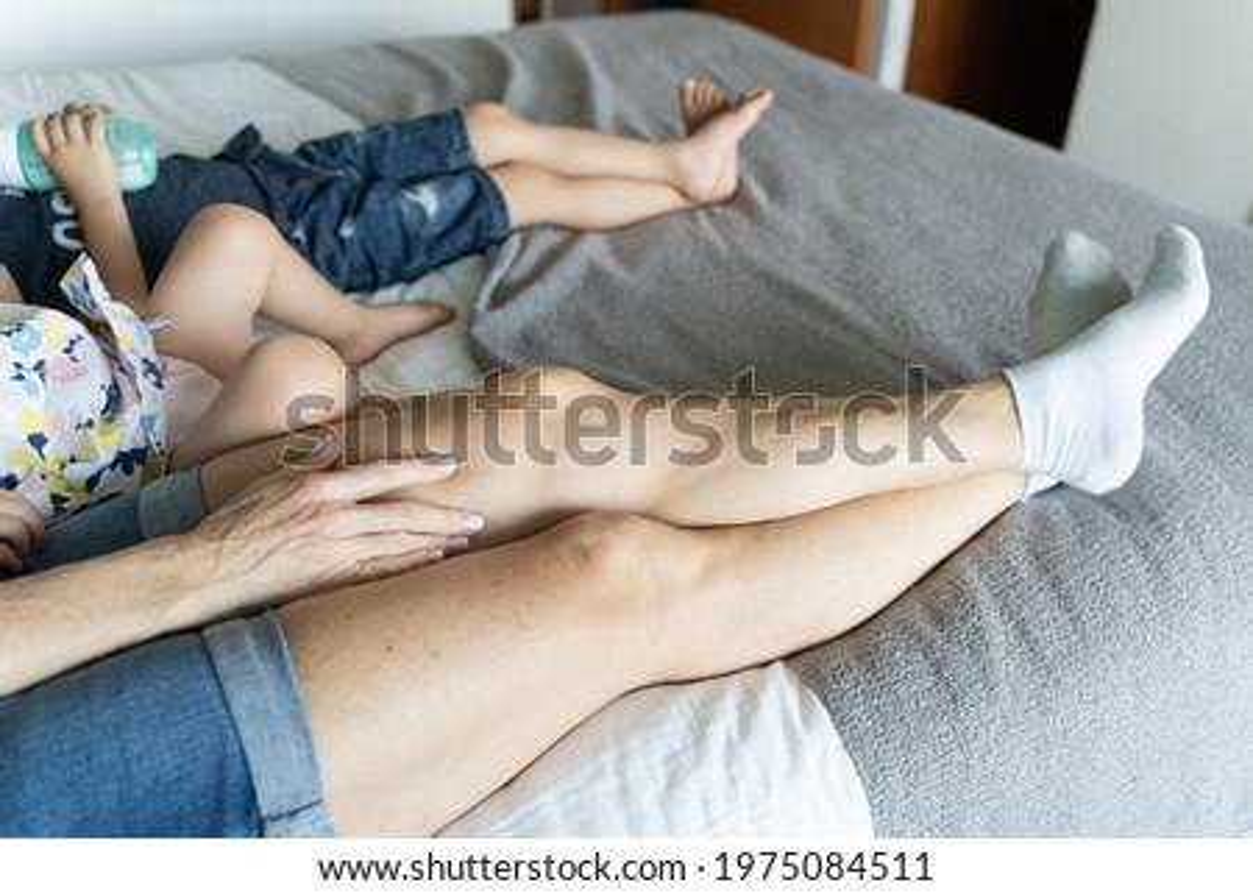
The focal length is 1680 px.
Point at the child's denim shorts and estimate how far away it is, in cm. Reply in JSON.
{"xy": [380, 199], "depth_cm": 165.2}
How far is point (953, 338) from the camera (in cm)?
149.5
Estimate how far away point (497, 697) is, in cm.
113.5
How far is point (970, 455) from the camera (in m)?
1.287
